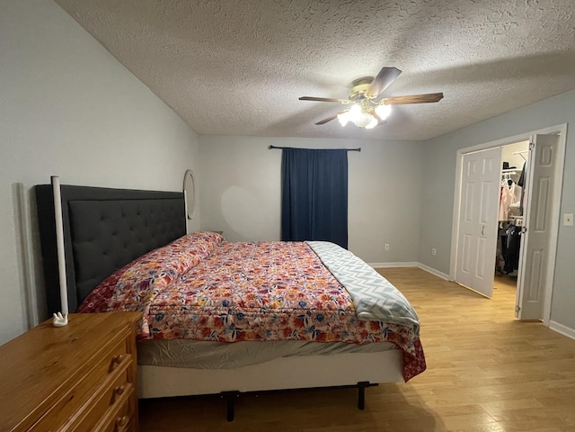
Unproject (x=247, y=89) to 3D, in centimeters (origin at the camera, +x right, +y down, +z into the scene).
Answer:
(-38, -119, 230)

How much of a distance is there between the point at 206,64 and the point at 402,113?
228 cm

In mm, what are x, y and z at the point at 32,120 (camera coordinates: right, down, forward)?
(-1231, -462, 1174)

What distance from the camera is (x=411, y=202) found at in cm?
446

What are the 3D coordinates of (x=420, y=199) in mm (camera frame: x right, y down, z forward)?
(2459, -306, 4477)

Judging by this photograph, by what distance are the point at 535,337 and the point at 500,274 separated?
7.33ft

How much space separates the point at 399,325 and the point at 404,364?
271mm

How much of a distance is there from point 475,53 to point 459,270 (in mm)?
3041

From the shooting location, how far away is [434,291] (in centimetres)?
338

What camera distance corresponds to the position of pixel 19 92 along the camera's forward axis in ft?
3.64

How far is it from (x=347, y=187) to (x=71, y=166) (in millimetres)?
3679

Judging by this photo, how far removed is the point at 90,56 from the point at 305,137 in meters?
3.02

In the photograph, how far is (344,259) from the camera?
2279 millimetres

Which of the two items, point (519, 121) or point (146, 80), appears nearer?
point (146, 80)

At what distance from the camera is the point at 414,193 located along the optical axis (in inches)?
175

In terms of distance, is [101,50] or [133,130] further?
[133,130]

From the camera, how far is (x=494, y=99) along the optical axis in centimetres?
250

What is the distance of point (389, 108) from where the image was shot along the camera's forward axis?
6.75 feet

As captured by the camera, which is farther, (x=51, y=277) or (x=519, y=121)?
(x=519, y=121)

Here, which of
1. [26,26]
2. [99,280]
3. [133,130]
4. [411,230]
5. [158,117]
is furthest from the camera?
[411,230]

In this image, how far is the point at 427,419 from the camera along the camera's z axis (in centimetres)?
145

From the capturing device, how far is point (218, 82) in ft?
7.07

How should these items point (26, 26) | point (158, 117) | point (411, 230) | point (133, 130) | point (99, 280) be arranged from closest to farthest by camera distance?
point (26, 26) → point (99, 280) → point (133, 130) → point (158, 117) → point (411, 230)
